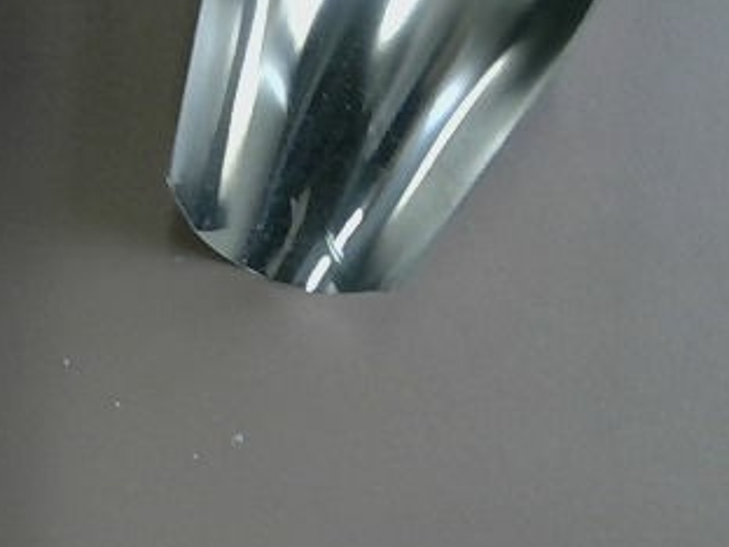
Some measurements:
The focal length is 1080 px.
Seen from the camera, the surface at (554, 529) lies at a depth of 32 cm.
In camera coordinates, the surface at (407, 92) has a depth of 29 cm.
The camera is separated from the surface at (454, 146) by 29 cm.
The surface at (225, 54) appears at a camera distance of 28 cm.
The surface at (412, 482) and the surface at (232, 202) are 10 cm apart.
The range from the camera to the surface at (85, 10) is 30 cm.
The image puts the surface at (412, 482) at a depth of 32 cm.
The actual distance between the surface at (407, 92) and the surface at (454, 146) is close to 2 cm.
